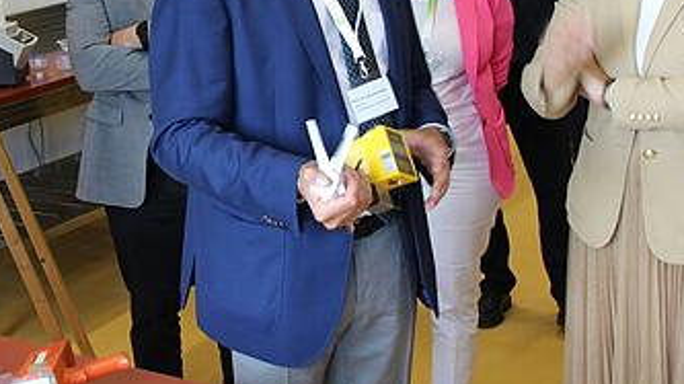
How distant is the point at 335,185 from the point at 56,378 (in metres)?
0.47

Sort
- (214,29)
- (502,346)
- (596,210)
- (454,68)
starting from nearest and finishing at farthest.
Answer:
(214,29)
(596,210)
(454,68)
(502,346)

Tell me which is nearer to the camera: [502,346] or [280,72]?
[280,72]

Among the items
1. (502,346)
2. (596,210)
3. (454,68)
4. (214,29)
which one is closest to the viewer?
(214,29)

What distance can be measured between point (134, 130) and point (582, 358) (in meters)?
1.31

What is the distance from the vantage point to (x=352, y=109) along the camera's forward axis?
215 cm

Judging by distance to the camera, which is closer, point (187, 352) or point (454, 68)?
point (454, 68)

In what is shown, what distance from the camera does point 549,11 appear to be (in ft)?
13.2

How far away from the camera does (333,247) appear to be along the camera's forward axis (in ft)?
6.96

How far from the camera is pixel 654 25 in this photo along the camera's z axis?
2614mm

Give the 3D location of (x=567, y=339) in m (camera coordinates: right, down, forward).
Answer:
(0.47, 0.31, 2.84)

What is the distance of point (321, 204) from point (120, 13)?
1800 millimetres

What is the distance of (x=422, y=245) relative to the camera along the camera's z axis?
229 cm

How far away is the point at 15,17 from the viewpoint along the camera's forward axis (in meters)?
5.57

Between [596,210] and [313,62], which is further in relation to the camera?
[596,210]

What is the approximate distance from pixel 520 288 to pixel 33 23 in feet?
7.83

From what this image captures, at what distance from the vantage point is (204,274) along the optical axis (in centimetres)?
221

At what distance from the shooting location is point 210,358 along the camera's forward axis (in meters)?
4.32

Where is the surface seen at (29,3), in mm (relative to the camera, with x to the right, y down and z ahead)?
(-1372, -831, 5675)

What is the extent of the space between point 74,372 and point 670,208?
4.10 ft

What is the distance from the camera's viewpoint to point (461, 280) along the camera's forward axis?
11.1ft

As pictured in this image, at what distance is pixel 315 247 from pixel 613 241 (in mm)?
818

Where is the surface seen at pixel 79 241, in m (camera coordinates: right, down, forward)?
(-1.17, 0.22, 5.79)
